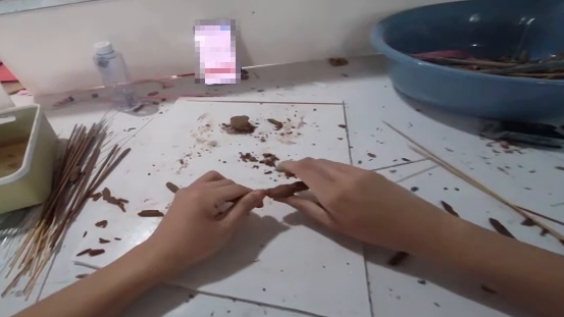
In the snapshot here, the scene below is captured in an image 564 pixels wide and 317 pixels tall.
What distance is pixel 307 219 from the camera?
1.324ft

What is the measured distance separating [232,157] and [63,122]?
1.323 ft

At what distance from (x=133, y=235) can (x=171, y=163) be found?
0.158m

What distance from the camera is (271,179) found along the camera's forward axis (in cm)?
45.8

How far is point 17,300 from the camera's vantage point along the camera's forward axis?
302mm

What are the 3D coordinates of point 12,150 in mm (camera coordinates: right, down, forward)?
(-505, -15, 488)

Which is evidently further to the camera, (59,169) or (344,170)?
(59,169)

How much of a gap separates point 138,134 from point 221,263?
34.8 cm

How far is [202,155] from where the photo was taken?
19.30 inches

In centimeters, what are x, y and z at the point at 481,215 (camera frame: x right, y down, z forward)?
(21.2, 8.3, 44.6)

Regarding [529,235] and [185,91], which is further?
[185,91]

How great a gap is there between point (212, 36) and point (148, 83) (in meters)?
0.223

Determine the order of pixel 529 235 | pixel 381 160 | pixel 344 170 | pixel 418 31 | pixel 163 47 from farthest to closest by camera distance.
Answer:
pixel 418 31, pixel 163 47, pixel 381 160, pixel 529 235, pixel 344 170

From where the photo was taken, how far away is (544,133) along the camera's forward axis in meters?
0.552

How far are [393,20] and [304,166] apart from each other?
52.5 centimetres

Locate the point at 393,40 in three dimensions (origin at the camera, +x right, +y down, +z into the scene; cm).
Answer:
(21.7, -32.4, 71.3)

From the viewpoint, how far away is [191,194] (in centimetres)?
31.2

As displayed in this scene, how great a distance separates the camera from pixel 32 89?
67.0cm

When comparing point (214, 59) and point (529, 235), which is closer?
point (529, 235)

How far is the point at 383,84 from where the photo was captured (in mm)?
688

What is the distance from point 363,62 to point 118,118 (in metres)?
0.560

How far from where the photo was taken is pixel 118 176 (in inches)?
17.71

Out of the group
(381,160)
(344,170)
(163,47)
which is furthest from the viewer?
(163,47)
